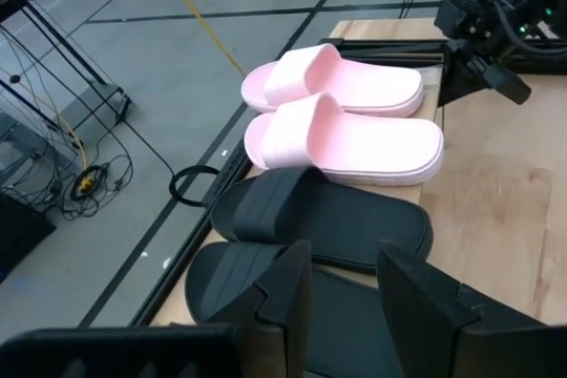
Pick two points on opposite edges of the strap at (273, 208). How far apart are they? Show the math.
Real size ≈ 8.6 cm
Endpoints: (256, 240), (296, 167)
Size in pixels = √((296 - 256)² + (240 - 167)²) = 83 px
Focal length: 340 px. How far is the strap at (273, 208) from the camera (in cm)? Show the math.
Distance from the camera = focal length × real size / size in pixels = 340 × 8.6 / 83 = 35.2 cm
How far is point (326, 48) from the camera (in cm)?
45.4
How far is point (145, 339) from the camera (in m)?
0.034
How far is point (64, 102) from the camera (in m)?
2.829
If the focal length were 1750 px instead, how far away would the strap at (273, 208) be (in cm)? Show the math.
Distance from the camera = focal length × real size / size in pixels = 1750 × 8.6 / 83 = 181.3 cm
